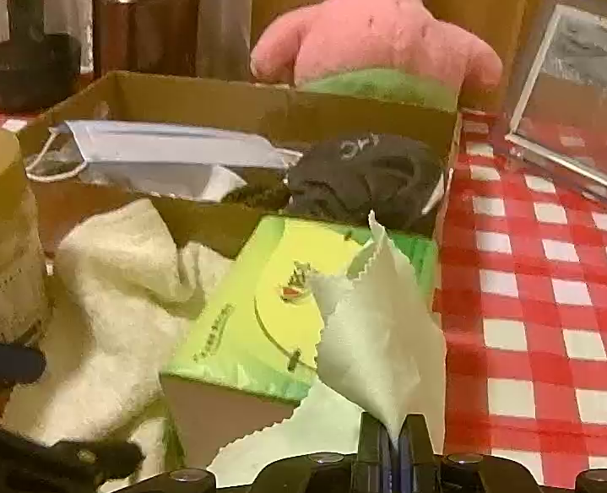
Ranking point [577, 98] and point [207, 24] by distance from the camera, which comes out farther?
point [207, 24]

distance from camera to the face mask @ [165, 151]? Give it in centimetres. Number only.
44.2

Which is the more distant of the cardboard box @ [257, 100] and the dark garment @ [367, 176]?
cardboard box

Between the pale green cloth @ [376, 337] and the face mask @ [165, 151], what's the distance? Give it in centimetres. Number only.
33.4

Depth-wise, which is further back, the pink star plush @ [376, 24] or the pale green cloth @ [376, 337]?
pink star plush

Depth of the red checked tablecloth @ [604, 337] from the viewer? Give it in centimetres. Number only.
37.9

